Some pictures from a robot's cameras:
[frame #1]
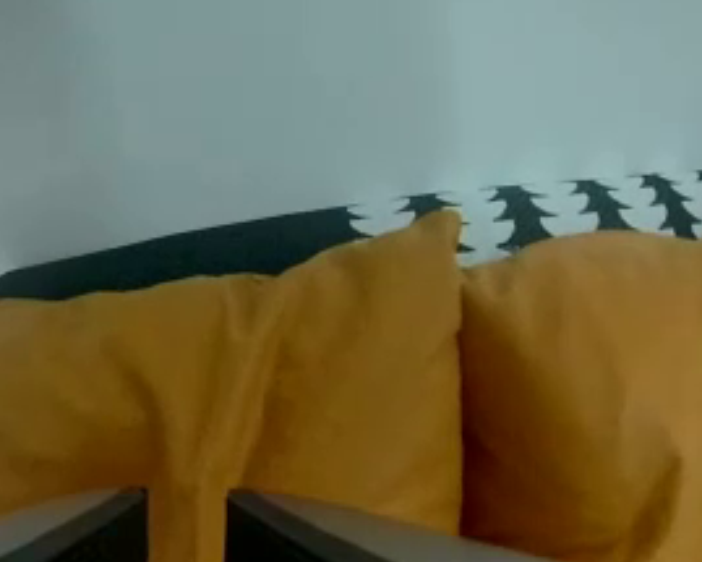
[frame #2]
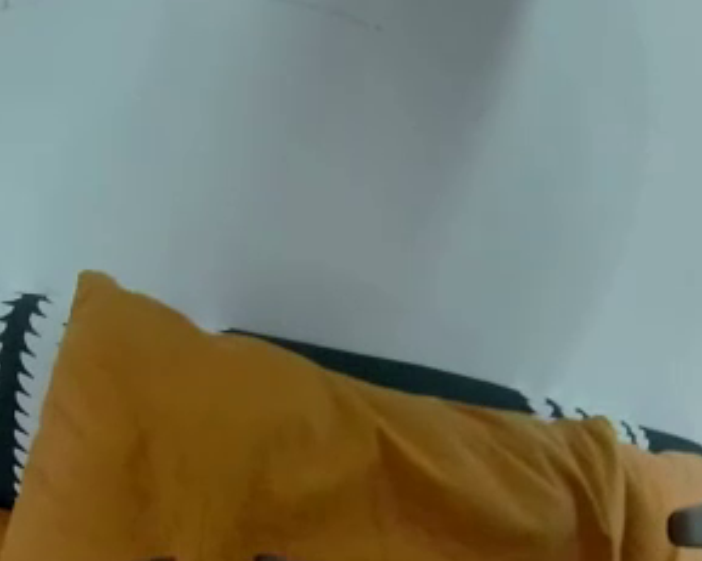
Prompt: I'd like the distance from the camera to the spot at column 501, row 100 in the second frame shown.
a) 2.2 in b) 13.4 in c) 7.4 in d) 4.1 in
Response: b

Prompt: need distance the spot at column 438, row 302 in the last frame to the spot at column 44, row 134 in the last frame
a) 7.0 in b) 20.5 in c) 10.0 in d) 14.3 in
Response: d

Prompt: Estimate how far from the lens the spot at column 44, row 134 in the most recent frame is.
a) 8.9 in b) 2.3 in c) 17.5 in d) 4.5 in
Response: a

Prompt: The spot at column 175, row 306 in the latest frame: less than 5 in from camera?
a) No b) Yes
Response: a

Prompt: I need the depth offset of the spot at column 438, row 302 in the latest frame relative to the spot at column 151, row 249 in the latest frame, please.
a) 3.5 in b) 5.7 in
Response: a

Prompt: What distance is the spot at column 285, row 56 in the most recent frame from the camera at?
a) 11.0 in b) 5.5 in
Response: a

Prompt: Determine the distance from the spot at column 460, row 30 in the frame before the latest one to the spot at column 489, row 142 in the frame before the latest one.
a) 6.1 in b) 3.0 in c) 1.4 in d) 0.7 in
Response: b

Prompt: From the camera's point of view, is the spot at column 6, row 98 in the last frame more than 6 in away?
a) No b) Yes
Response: b

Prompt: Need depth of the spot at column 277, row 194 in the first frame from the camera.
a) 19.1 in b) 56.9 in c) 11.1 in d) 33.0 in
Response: c

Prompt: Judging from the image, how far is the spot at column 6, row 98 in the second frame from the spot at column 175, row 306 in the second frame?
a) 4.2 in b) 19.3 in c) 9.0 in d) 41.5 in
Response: c

